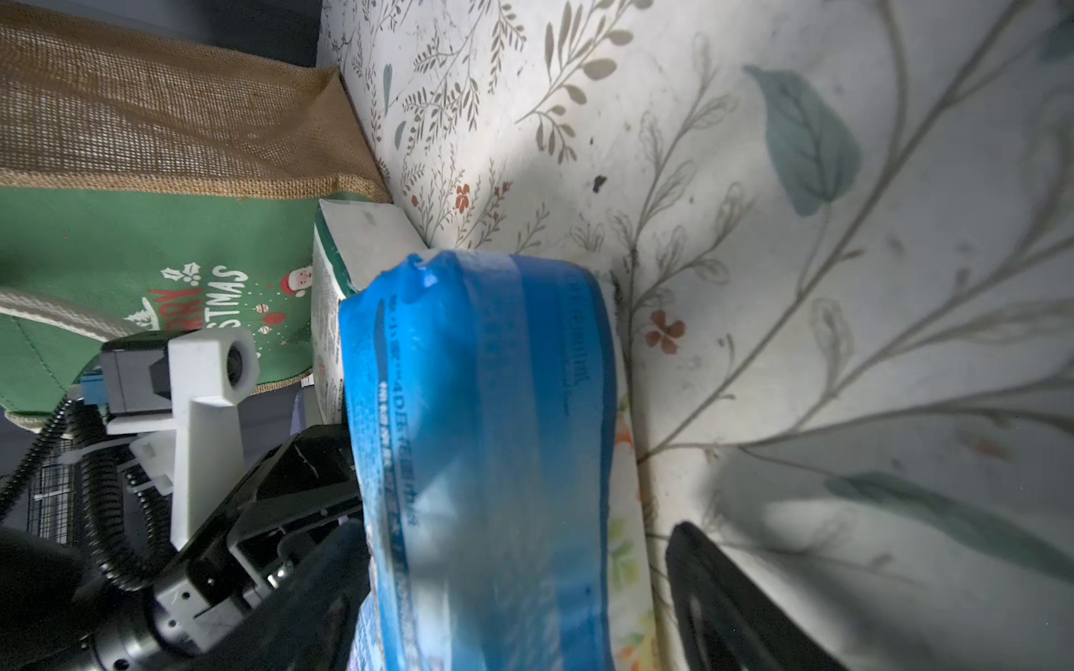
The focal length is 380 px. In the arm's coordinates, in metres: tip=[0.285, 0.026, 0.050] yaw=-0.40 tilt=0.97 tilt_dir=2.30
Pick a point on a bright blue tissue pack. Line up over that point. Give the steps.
Bright blue tissue pack: pixel (475, 336)
Spot straight below the gripper: (523, 543)
Error right in the image ~ 0.003 m
Error up in the image ~ 0.050 m
Image right, in the arm's axes = (cos(yaw), sin(yaw)) = (cos(-0.40), sin(-0.40)) = (0.921, -0.389)
Image up, in the arm's axes = (-sin(yaw), cos(yaw)) = (0.389, 0.921)
Move = error right * image right + error up * image up = 0.003 * (0.921, -0.389) + 0.050 * (0.389, 0.921) = (0.022, 0.045) m
Target = tip + move = (0.285, 0.026) + (0.022, 0.045) = (0.307, 0.071) m
Distance to move = sqrt(0.022**2 + 0.045**2) = 0.050 m
Lined up to begin with (within 0.02 m)? 0.050 >= 0.02, so no
